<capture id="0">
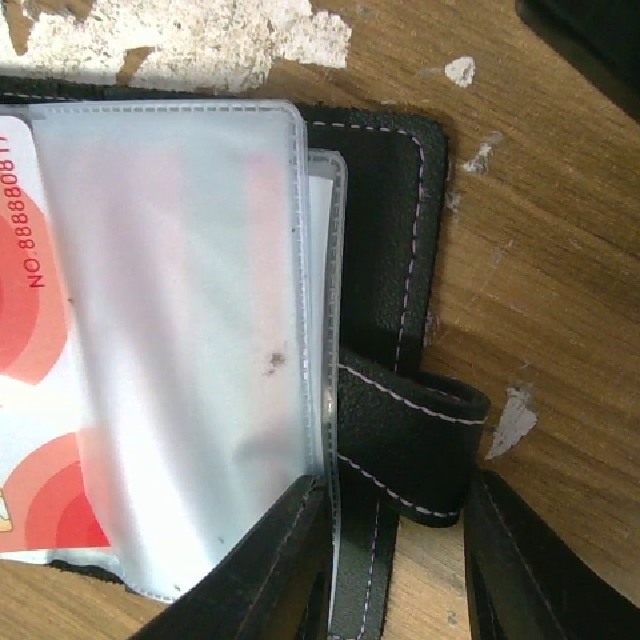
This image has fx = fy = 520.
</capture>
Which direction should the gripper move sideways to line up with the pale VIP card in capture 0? Left
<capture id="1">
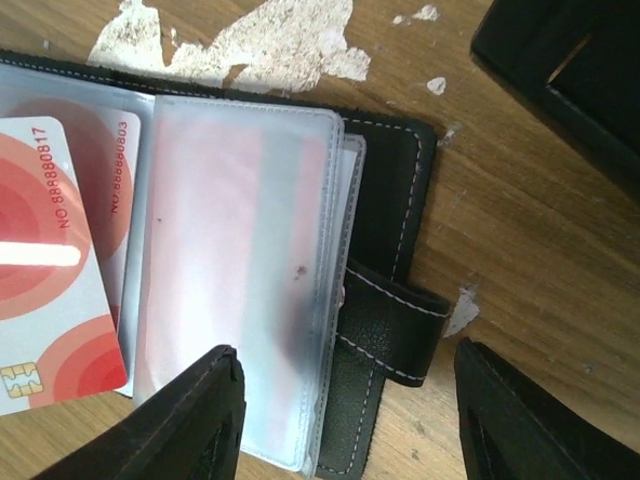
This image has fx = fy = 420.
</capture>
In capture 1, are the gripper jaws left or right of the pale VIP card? Right
